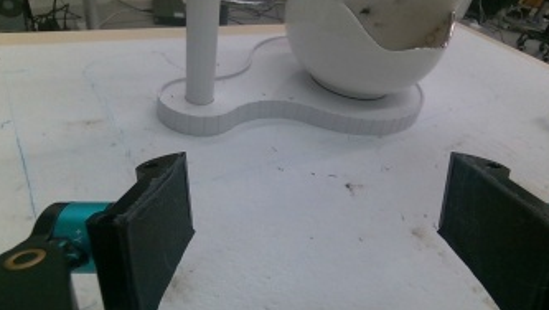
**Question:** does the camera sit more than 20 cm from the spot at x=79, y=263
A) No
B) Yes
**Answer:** A) No

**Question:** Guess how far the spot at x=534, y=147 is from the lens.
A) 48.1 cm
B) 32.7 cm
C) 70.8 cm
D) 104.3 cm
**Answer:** B) 32.7 cm

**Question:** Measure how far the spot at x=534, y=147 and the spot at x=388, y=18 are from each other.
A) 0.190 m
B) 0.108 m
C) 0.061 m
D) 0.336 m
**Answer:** A) 0.190 m

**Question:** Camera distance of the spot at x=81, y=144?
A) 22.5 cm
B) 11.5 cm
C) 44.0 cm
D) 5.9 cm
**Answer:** A) 22.5 cm

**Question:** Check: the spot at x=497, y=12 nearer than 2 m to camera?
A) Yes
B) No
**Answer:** B) No

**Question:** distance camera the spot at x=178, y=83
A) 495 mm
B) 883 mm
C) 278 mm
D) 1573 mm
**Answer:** C) 278 mm

